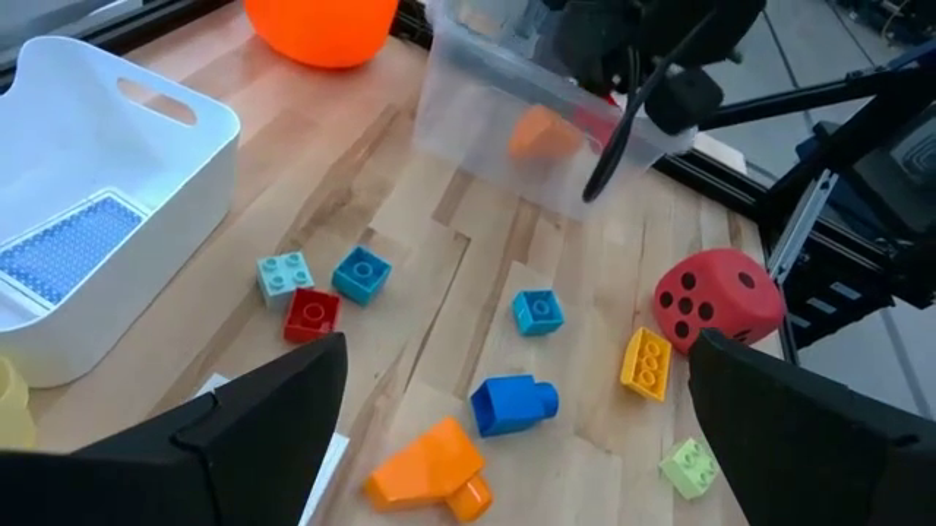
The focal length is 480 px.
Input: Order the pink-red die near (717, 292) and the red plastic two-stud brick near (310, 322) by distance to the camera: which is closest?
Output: That would be the red plastic two-stud brick.
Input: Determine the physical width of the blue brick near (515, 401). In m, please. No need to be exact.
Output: 0.04 meters
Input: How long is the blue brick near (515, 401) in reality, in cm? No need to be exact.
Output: I'd guess 6 centimeters.
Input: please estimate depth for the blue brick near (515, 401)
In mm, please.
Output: The camera is 326 millimeters from the blue brick near (515, 401).
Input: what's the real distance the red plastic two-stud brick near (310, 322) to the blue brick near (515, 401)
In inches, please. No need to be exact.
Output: Around 6 inches.
